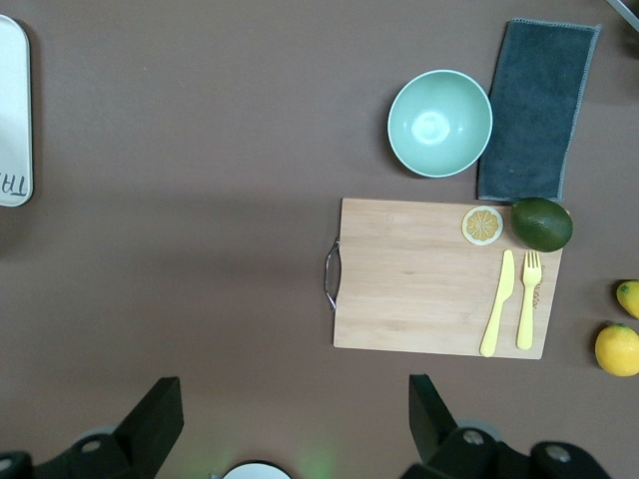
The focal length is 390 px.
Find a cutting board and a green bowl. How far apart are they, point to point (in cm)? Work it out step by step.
Cutting board: at (417, 286), depth: about 58.6 cm
Green bowl: at (440, 119), depth: about 53.5 cm
Difference in the image plane: about 24.0 cm
Depth difference = 58.6 - 53.5 = 5.1 cm
Straight-line distance = sqrt(difference in the image plane^2 + depth difference^2) = sqrt(24.0^2 + 5.1^2) = 24.5 cm
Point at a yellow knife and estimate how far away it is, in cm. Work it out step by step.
Pixel: (506, 278)
Edge pixels: (487, 357), (512, 253)
Size in the image = sqrt((512 - 487)^2 + (357 - 253)^2) = 107 px
Real size: about 16.8 cm
Depth = focal length * real size / size in the image = 390 * 16.8 / 107 = 61.2 cm
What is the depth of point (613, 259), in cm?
57.6
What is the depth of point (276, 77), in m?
0.539
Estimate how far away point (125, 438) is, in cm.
11.2
